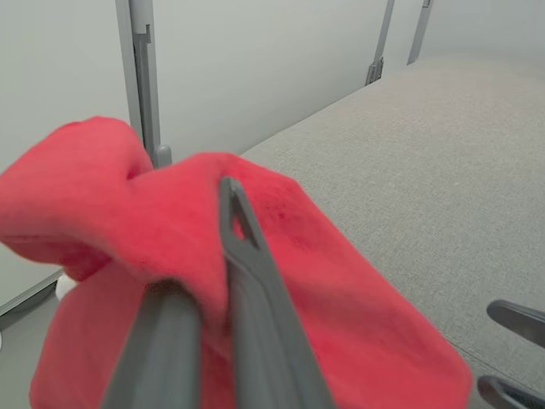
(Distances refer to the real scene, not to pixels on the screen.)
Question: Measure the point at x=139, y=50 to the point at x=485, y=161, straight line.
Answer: 59.5 centimeters

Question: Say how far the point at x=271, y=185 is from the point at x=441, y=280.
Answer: 36.7 centimeters

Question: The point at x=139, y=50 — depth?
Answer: 66.3 centimeters

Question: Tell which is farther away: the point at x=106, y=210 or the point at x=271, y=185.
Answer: The point at x=271, y=185

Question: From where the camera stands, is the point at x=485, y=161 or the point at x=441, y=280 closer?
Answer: The point at x=441, y=280

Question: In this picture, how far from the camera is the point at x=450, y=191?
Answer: 52.5 centimeters

